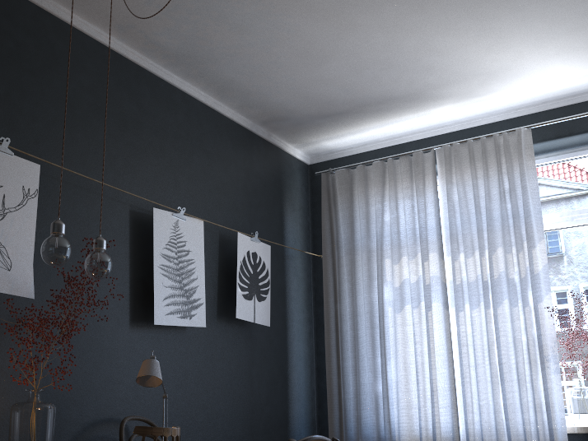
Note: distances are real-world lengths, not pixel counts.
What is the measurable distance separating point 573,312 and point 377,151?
184 cm

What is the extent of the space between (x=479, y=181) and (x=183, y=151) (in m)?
2.04

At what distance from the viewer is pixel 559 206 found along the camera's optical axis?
202 inches

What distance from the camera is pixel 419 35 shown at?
421 centimetres

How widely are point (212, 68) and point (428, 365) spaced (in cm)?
244

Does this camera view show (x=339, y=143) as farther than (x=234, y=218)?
Yes

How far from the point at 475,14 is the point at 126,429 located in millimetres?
2895

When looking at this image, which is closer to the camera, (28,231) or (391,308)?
(28,231)

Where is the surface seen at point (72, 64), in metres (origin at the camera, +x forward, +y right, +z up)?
(3.84, -1.18, 0.83)

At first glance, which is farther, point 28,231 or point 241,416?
point 241,416

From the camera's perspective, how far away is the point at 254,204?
5.20 meters

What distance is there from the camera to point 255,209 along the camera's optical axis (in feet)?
17.1

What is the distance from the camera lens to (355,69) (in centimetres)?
458

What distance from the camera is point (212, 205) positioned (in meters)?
4.75

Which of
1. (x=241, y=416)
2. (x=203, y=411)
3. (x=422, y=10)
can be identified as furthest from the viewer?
(x=241, y=416)

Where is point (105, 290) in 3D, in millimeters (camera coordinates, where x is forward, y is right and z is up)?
(3777, -988, -368)

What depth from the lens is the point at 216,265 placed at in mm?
4675

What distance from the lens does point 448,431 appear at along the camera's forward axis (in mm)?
4810

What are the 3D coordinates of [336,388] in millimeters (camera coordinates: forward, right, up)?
(5252, 303, -1210)

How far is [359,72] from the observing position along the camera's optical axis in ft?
15.2

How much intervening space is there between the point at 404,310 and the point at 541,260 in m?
0.98

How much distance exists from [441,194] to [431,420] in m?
1.55

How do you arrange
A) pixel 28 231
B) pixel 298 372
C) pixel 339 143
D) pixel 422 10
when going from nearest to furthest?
pixel 28 231 < pixel 422 10 < pixel 298 372 < pixel 339 143
